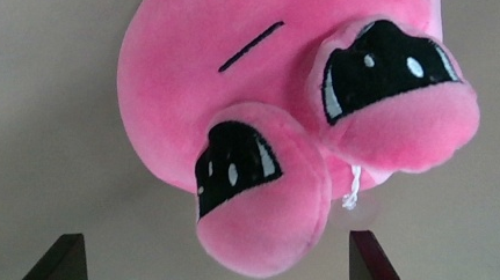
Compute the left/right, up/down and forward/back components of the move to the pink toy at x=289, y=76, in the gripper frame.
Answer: 2.8 cm right / 5.8 cm up / 2.0 cm forward
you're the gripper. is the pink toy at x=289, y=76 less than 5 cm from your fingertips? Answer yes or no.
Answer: no
